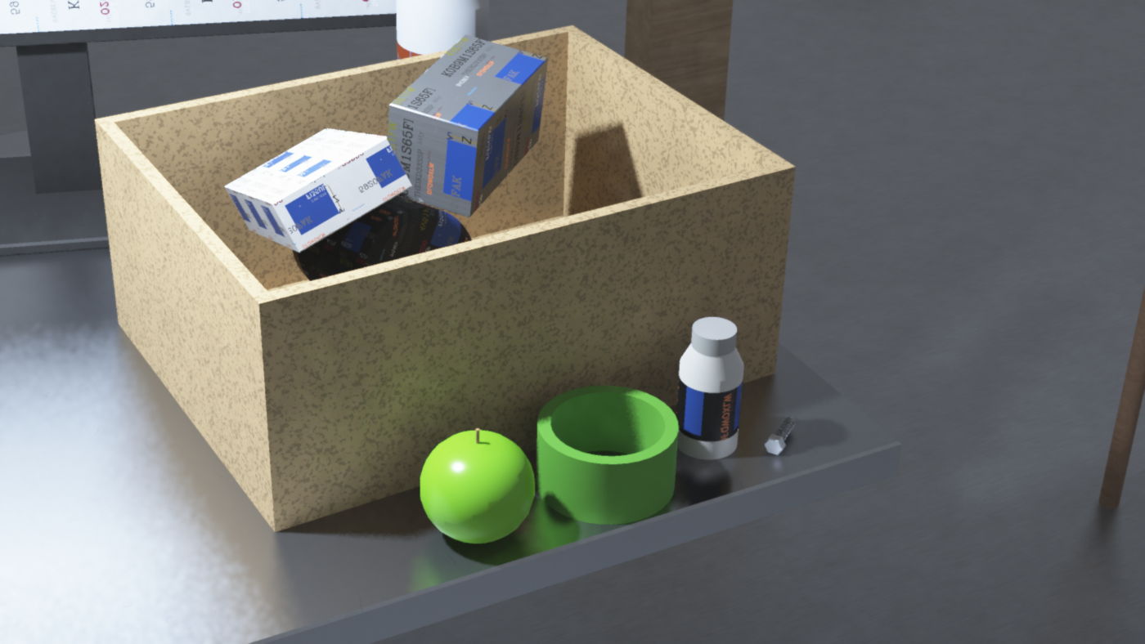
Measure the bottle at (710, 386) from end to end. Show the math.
Physical size ≈ 9.9 cm
Endpoints: (705, 458), (715, 317)
Size in the image = √((715 − 705)² + (458 − 317)²) = 141 px
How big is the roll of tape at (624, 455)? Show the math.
Physical size ≈ 9.1 cm
Endpoints: (536, 453), (675, 457)
Size in the image = √((675 − 536)² + (457 − 453)²) = 139 px
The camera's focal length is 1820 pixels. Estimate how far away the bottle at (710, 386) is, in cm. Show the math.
Distance = focal length × physical size / size in the image = 1820 × 9.9 / 141 = 127.8 cm
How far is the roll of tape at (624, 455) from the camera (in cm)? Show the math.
Distance = focal length × physical size / size in the image = 1820 × 9.1 / 139 = 119.2 cm
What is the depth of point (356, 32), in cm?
398.9
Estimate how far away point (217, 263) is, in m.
1.14
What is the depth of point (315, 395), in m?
1.14
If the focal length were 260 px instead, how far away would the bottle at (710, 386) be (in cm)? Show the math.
Distance = focal length × physical size / size in the image = 260 × 9.9 / 141 = 18.3 cm
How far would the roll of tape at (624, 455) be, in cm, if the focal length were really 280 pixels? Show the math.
Distance = focal length × physical size / size in the image = 280 × 9.1 / 139 = 18.3 cm
